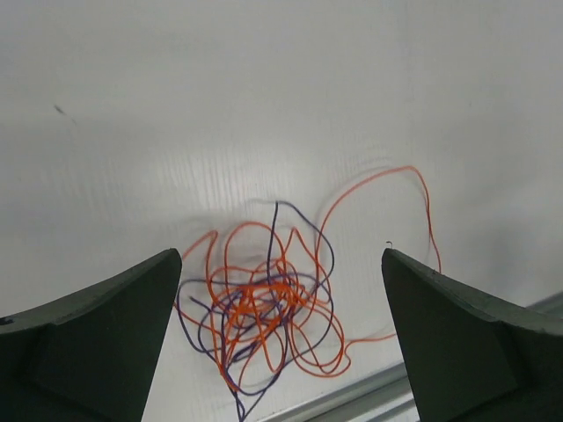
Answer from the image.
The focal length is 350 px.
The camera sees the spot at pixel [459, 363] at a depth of 3 in.
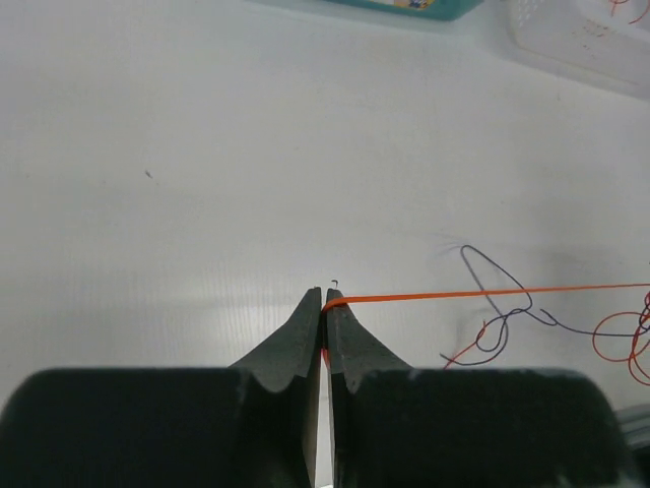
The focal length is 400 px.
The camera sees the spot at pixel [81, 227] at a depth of 12 in.
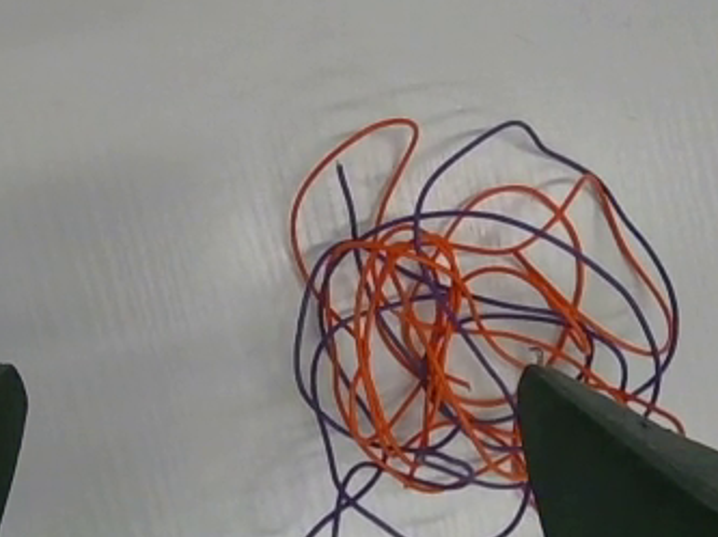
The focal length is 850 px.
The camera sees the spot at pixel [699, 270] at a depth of 12 in.
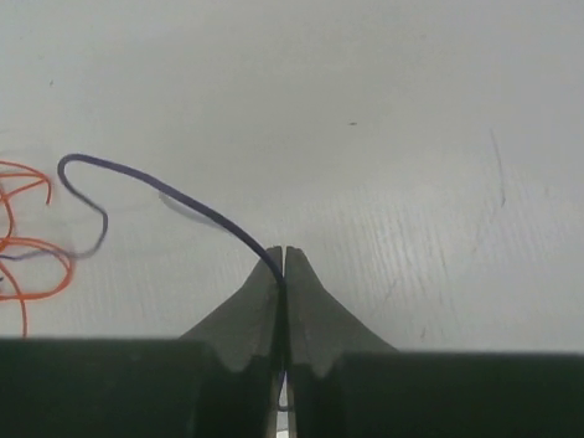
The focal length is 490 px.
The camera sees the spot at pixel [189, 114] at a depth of 13 in.
